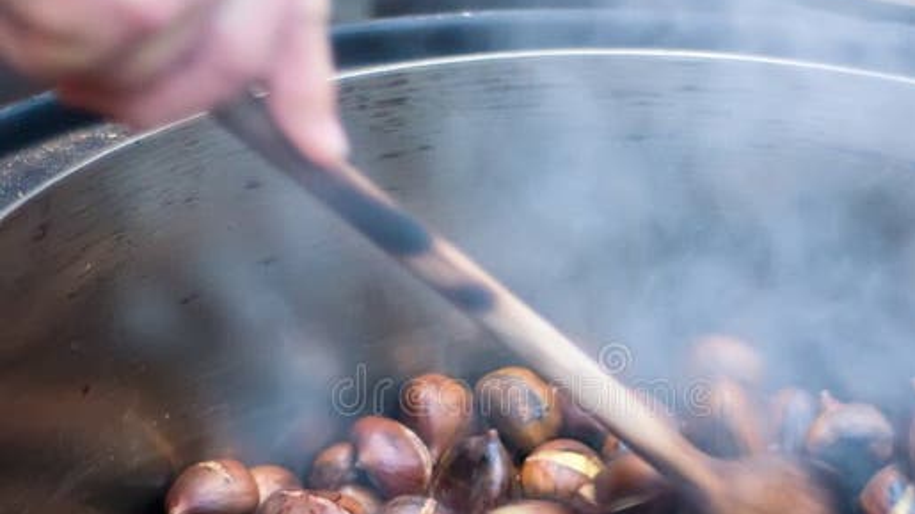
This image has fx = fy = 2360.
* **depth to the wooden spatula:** 65 cm
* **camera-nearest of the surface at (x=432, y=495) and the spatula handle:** the spatula handle
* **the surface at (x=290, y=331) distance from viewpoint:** 74 cm
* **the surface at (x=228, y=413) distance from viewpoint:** 74 cm
